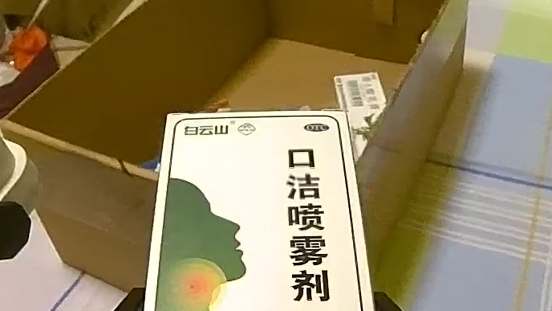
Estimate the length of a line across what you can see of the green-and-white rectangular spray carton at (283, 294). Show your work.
True span ≈ 4.9 cm
Edges: (145, 294), (371, 294)
Apparent span = 371 - 145 = 226 px
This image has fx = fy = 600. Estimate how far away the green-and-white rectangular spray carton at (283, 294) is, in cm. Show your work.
Distance = focal length * true span / apparent span = 600 * 4.9 / 226 = 13.0 cm
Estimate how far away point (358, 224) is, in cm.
13.9
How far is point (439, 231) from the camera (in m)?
0.416
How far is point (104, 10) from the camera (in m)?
1.366
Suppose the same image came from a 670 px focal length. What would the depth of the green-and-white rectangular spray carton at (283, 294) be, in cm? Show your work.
Distance = focal length * true span / apparent span = 670 * 4.9 / 226 = 14.5 cm
